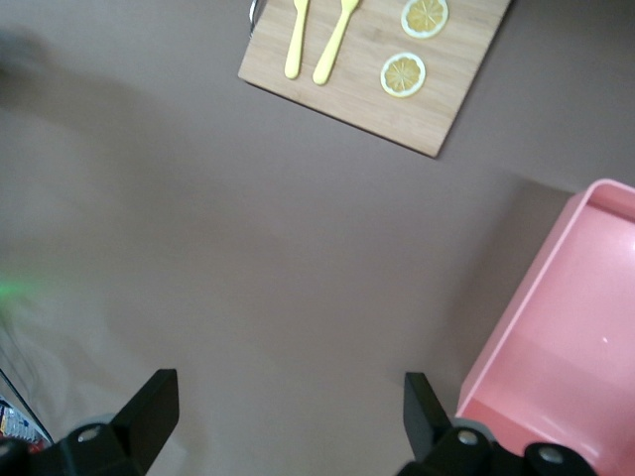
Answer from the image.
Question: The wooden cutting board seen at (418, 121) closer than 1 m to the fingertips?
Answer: yes

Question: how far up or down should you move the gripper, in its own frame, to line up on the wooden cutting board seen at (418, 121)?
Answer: up 0.177 m

